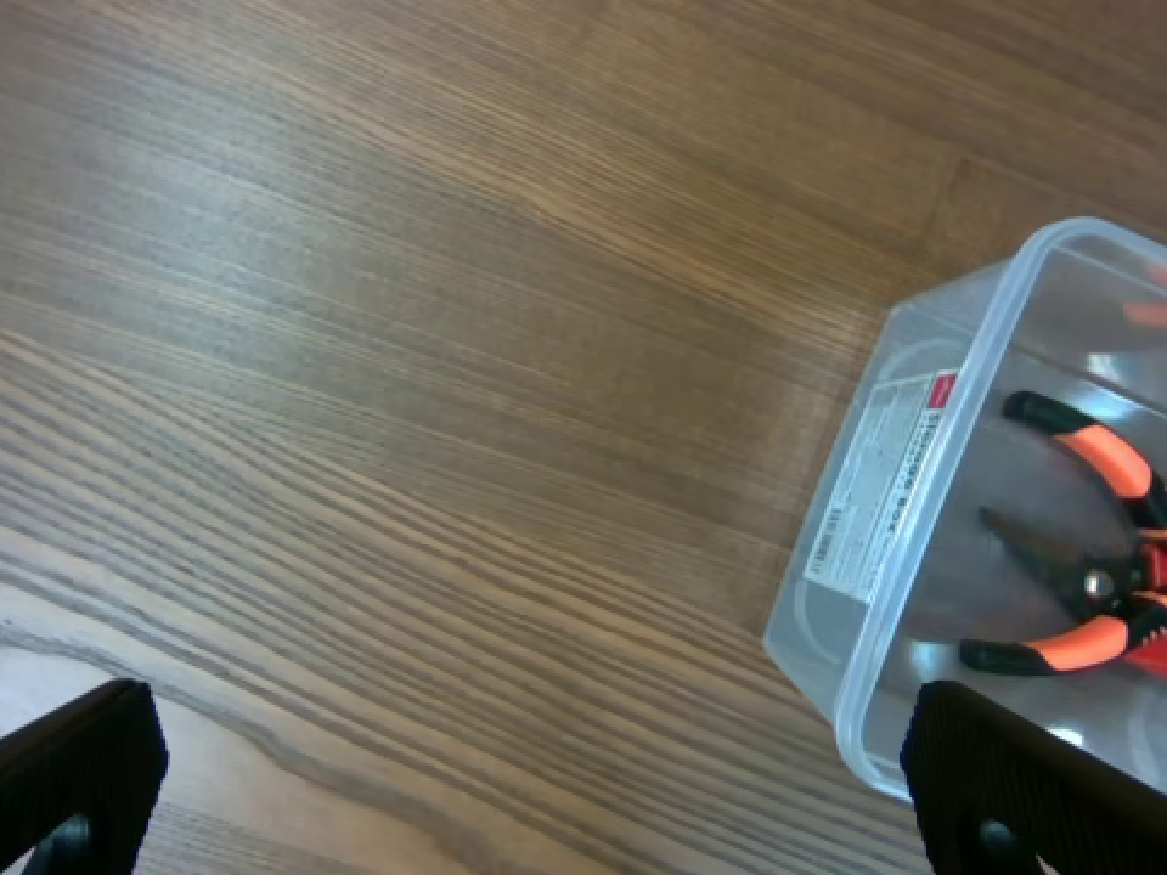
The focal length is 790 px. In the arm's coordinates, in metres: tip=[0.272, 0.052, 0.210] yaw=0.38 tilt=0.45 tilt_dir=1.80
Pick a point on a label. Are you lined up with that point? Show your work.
Label: at (905, 409)
Spot straight below the gripper: (494, 517)
Error right in the picture ≈ 0.133 m
Error up in the picture ≈ 0.044 m
Picture right, in the arm's axes = (cos(yaw), sin(yaw)) = (cos(0.38), sin(0.38)) = (0.929, 0.371)
Picture up, in the arm's axes = (-sin(yaw), cos(yaw)) = (-0.371, 0.929)
Move = error right × picture right + error up × picture up = 0.133 × (0.929, 0.371) + 0.044 × (-0.371, 0.929) = (0.107, 0.090) m
New position = tip + move = (0.272, 0.052) + (0.107, 0.090) = (0.379, 0.142) m
Length of the move = √(0.107² + 0.090²) = 0.140 m
Lined up (within 0.02 m)? 0.140 ≥ 0.02, so no
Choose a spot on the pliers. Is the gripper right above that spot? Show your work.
Pliers: at (1136, 594)
Spot straight below the gripper: (494, 517)
Error right in the picture ≈ 0.264 m
Error up in the picture ≈ -0.029 m
Picture right, in the arm's axes = (cos(yaw), sin(yaw)) = (cos(0.38), sin(0.38)) = (0.929, 0.371)
Picture up, in the arm's axes = (-sin(yaw), cos(yaw)) = (-0.371, 0.929)
Move = error right × picture right + error up × picture up = 0.264 × (0.929, 0.371) + (-0.029) × (-0.371, 0.929) = (0.256, 0.071) m
New position = tip + move = (0.272, 0.052) + (0.256, 0.071) = (0.528, 0.123) m
Length of the move = √(0.256² + 0.071²) = 0.266 m
Lined up (within 0.02 m)? 0.266 ≥ 0.02, so no
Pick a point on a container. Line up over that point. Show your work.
Container: at (1105, 324)
Spot straight below the gripper: (494, 517)
Error right in the picture ≈ 0.262 m
Error up in the picture ≈ 0.085 m
Picture right, in the arm's axes = (cos(yaw), sin(yaw)) = (cos(0.38), sin(0.38)) = (0.929, 0.371)
Picture up, in the arm's axes = (-sin(yaw), cos(yaw)) = (-0.371, 0.929)
Move = error right × picture right + error up × picture up = 0.262 × (0.929, 0.371) + 0.085 × (-0.371, 0.929) = (0.212, 0.176) m
New position = tip + move = (0.272, 0.052) + (0.212, 0.176) = (0.484, 0.228) m
Length of the move = √(0.212² + 0.176²) = 0.276 m
Lined up before the move (within 0.02 m)? 0.276 ≥ 0.02, so no
